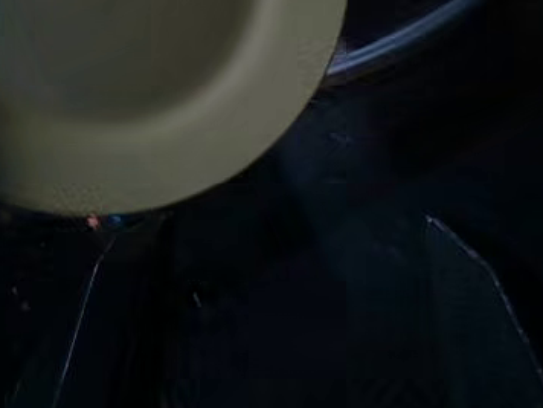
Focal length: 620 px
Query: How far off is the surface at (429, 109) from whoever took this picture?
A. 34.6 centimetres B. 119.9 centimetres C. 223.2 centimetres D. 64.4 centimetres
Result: A.
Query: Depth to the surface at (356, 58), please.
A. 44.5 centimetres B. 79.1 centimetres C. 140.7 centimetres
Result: A.
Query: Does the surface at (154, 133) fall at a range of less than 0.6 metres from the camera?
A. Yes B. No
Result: A.
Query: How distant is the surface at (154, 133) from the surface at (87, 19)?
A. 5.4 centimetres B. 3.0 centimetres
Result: A.
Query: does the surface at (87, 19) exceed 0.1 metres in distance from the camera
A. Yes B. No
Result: A.
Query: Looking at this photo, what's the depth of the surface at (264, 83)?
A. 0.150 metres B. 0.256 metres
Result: B.
